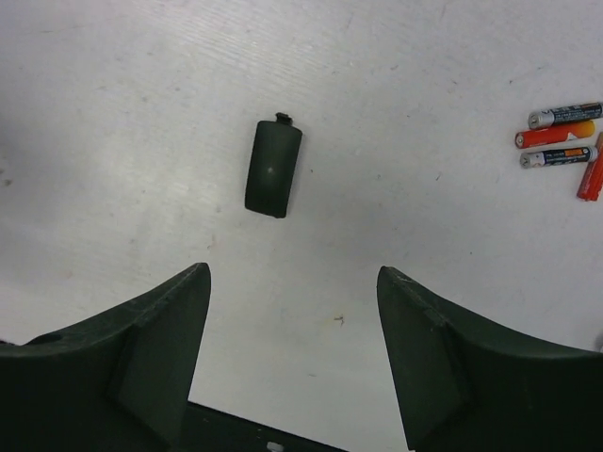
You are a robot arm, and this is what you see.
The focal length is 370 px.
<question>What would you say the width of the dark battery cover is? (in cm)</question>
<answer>2.6cm, roughly.</answer>
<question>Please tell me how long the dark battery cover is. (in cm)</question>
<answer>close to 6.0cm</answer>
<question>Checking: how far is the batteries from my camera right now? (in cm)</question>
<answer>21.7cm, roughly.</answer>
